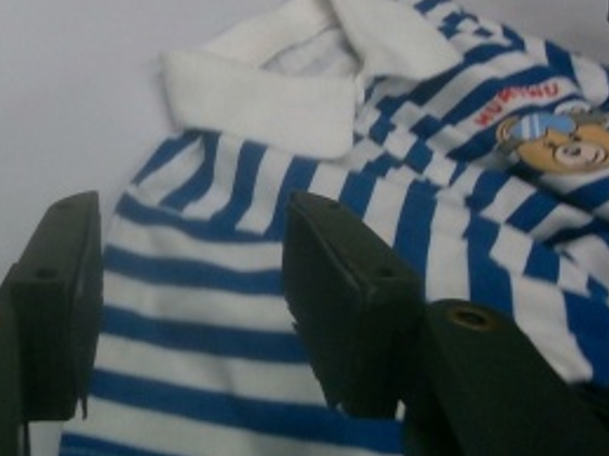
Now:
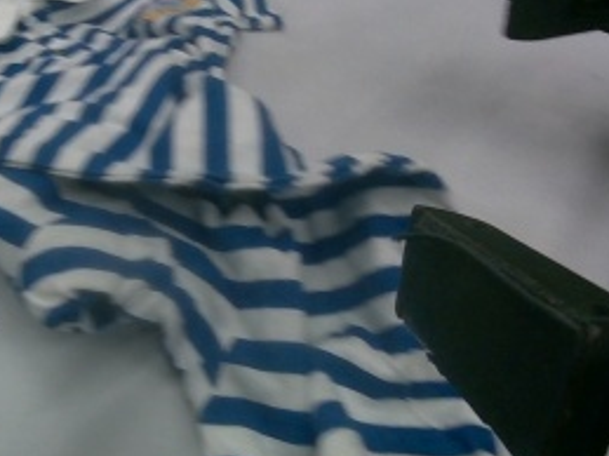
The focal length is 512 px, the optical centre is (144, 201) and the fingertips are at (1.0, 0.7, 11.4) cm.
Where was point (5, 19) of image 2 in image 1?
[345, 111]
